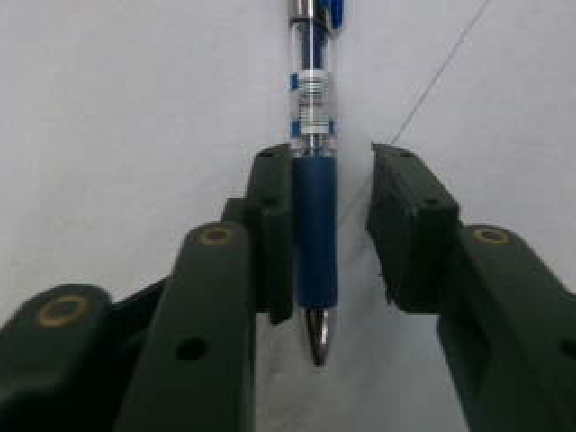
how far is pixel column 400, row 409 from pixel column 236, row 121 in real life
92 mm
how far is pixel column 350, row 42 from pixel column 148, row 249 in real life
80 mm
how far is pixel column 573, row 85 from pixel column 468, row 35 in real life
33 mm
